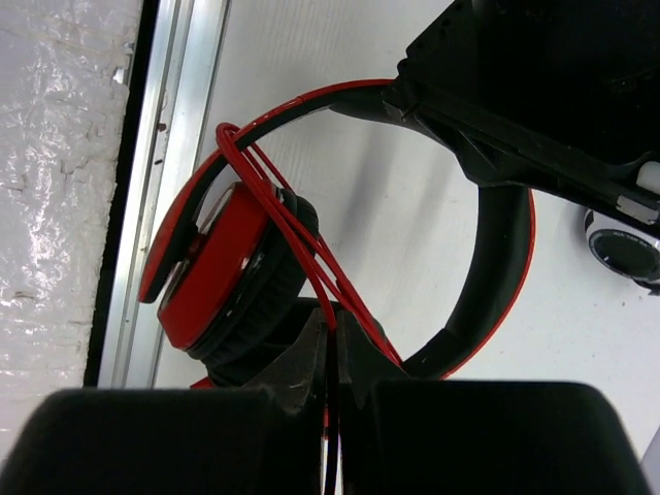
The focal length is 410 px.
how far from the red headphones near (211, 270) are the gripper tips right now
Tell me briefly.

5.1 cm in a straight line.

